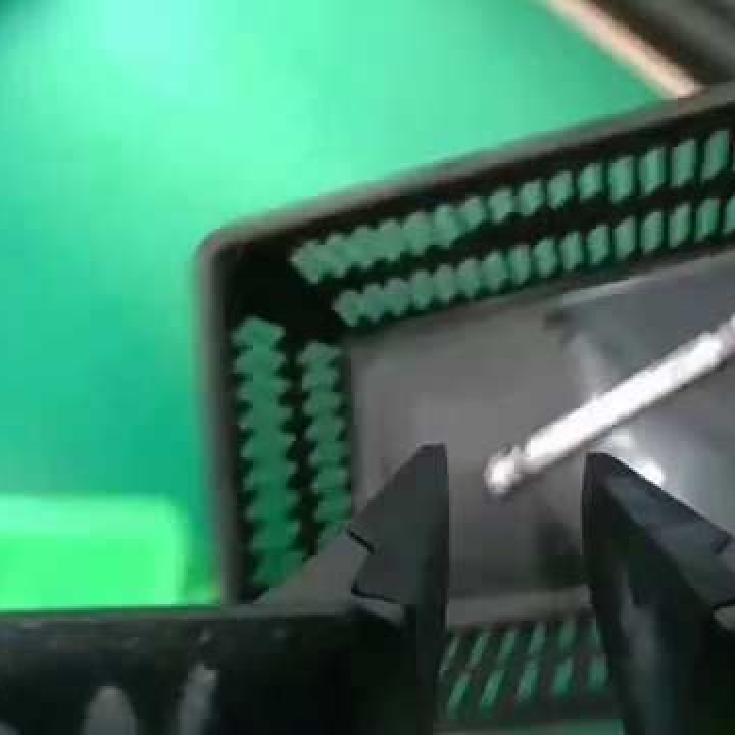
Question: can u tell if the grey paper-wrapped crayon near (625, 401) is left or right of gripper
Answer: Looks like right.

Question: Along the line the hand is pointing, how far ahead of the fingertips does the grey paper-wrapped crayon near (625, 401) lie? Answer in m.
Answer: The grey paper-wrapped crayon near (625, 401): 0.056 meters.

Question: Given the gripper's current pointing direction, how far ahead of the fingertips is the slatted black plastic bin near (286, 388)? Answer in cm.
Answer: Estimated 5.9 centimeters.

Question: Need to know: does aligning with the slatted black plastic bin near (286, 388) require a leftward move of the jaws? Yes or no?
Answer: yes

